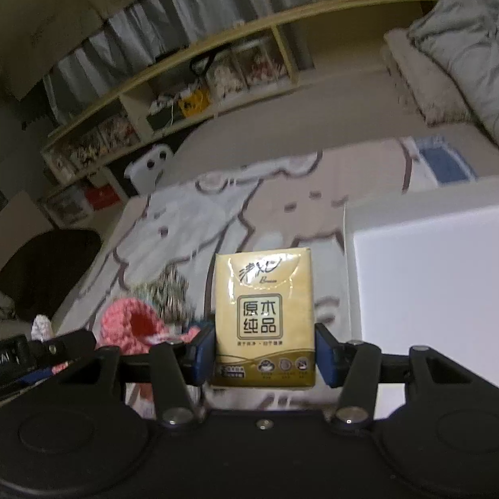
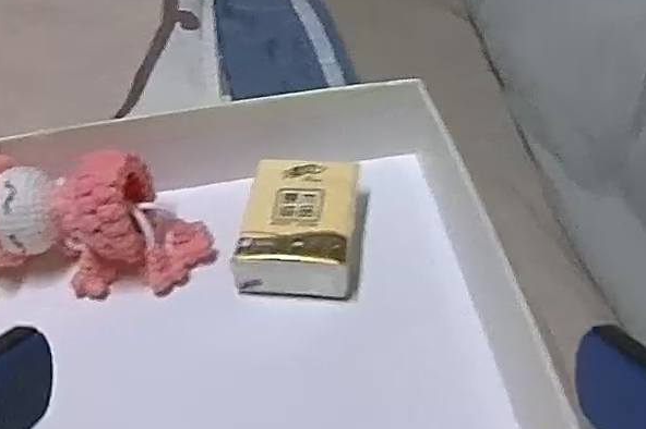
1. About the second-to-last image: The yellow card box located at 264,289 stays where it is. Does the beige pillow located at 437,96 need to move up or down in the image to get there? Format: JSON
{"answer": "down"}
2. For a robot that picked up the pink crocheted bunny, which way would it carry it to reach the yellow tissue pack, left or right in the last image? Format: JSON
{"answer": "right"}
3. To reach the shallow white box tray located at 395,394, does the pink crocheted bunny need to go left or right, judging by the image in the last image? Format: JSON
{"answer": "right"}
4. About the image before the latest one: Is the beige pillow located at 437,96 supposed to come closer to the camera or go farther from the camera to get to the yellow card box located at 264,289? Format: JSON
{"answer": "closer"}
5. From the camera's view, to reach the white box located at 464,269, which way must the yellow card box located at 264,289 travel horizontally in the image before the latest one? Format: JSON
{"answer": "right"}
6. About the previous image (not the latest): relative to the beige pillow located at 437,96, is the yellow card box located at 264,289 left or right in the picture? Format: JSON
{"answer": "left"}
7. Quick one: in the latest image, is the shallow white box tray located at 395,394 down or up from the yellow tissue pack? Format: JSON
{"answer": "down"}
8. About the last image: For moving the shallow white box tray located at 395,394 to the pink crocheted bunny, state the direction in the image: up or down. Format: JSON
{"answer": "up"}
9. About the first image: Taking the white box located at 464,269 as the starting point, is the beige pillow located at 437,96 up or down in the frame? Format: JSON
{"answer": "up"}
